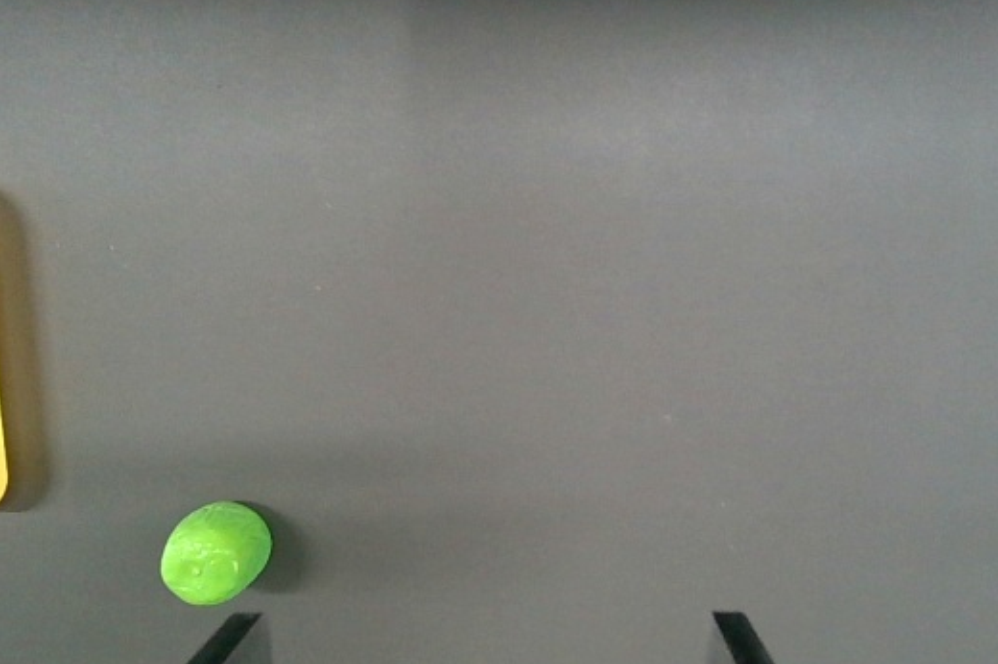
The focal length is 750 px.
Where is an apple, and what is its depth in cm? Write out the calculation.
Location: (213, 551)
Endpoints: (182, 520), (248, 586)
Span in pixels = √((248 - 182)² + (586 - 520)²) = 93 px
Actual span ≈ 7.3 cm
Depth = focal length × actual span / span in pixels = 750 × 7.3 / 93 = 58.9 cm
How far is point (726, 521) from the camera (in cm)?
60.6
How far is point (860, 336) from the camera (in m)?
0.575
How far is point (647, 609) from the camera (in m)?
0.622
